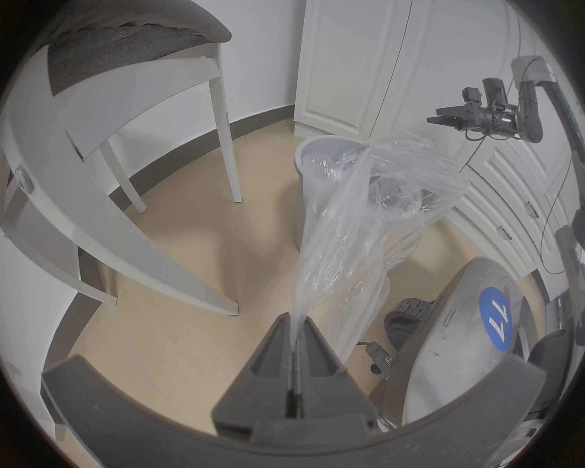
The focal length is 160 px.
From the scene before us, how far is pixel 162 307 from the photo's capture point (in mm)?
293

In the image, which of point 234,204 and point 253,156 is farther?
point 253,156

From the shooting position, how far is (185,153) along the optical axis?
0.55 m

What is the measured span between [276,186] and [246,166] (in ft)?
0.58

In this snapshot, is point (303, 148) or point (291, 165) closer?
point (303, 148)

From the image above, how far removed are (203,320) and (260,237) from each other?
248 mm

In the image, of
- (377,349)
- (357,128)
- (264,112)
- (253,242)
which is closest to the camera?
(377,349)

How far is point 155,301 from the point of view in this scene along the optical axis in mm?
297

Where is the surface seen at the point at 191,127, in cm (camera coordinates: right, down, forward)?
(-41.9, -44.7, 50.8)

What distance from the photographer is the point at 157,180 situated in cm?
49.8

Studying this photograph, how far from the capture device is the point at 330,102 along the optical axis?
0.56 meters

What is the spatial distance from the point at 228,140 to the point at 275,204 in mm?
234

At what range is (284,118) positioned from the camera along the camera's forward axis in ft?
3.04

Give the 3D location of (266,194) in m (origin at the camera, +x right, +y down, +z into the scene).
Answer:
(-0.087, -0.135, 0.515)

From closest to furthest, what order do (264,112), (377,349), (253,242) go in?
(377,349) < (253,242) < (264,112)

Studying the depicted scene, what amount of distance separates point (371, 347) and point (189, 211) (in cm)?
58.7

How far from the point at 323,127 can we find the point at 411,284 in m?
0.75

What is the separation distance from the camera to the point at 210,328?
0.29 meters

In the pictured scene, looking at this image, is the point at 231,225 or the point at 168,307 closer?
the point at 168,307

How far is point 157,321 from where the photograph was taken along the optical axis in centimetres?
27.3

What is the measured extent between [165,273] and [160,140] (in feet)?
2.12

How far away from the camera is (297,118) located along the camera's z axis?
0.70 meters

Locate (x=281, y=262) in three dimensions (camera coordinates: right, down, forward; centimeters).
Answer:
(-2.8, 6.9, 39.1)
